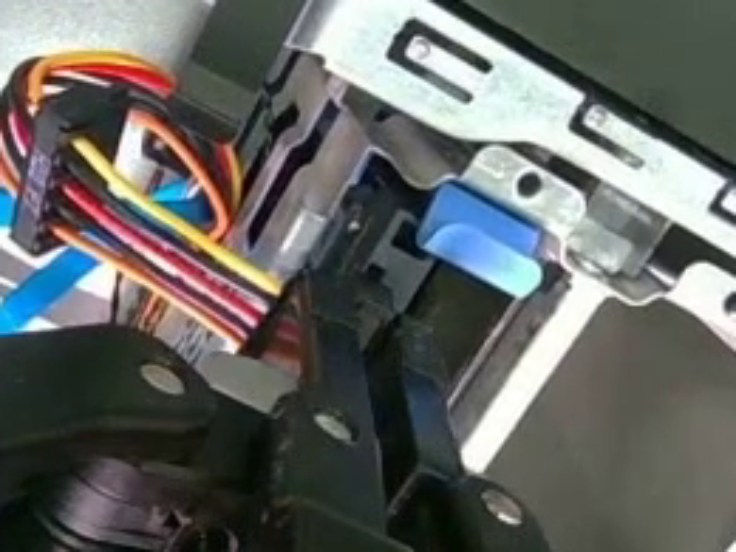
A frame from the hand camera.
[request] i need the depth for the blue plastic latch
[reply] The blue plastic latch sits about 5.8 inches away.
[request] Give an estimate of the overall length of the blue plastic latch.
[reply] Probably 0.7 inches.
